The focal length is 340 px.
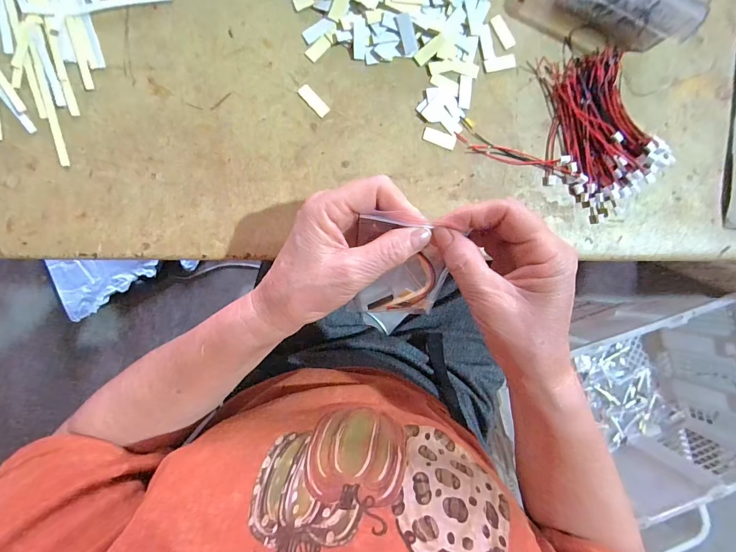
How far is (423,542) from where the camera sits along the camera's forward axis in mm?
215

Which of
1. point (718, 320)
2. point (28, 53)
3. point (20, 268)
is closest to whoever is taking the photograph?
point (28, 53)

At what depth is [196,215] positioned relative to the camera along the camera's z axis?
0.27 m

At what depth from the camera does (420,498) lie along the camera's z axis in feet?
0.79

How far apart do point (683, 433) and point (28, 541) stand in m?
1.14

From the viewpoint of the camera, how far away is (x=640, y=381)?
0.78m

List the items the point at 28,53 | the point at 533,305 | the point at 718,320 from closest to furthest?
1. the point at 533,305
2. the point at 28,53
3. the point at 718,320

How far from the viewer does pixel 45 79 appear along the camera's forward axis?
0.26m

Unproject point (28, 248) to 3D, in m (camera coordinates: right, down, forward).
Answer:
(-0.257, -0.021, 0.258)

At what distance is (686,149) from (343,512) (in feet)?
1.40

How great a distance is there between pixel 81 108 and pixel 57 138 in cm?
2.9

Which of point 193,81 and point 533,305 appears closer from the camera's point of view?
point 533,305

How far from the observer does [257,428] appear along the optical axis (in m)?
0.26

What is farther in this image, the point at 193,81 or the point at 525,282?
the point at 193,81

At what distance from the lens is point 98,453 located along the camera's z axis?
0.818ft

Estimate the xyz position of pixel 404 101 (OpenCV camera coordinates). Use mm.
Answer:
(31, -149, 290)

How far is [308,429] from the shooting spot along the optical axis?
0.858ft

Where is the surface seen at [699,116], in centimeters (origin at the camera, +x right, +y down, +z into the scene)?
(31.4, -15.1, 32.2)

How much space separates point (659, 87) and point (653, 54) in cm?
3.0

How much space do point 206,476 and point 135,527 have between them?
1.70 inches

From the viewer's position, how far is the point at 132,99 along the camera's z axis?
0.869ft

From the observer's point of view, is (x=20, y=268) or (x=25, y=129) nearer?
(x=25, y=129)

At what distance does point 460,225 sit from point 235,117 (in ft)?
0.66
